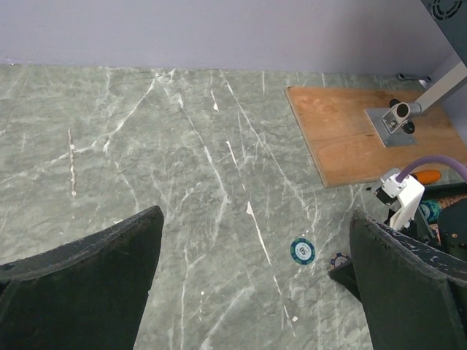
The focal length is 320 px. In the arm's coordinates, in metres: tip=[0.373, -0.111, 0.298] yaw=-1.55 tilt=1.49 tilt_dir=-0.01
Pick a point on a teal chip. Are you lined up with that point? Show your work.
Teal chip: at (302, 248)
Spot straight below the gripper: (178, 318)
Gap right in the image ≈ 0.163 m
Gap up in the image ≈ 0.109 m
Image right, in the arm's axes = (cos(yaw), sin(yaw)) = (cos(-1.55), sin(-1.55)) = (0.021, -1.000)
Image up, in the arm's axes = (-sin(yaw), cos(yaw)) = (1.000, 0.021)
Move = gap right × image right + gap up × image up = 0.163 × (0.021, -1.000) + 0.109 × (1.000, 0.021) = (0.112, -0.161) m
Goal = tip + move = (0.373, -0.111) + (0.112, -0.161) = (0.485, -0.272) m
Distance to move = √(0.112² + (-0.161)²) = 0.196 m
Lined up (within 0.02 m)? 0.196 ≥ 0.02, so no
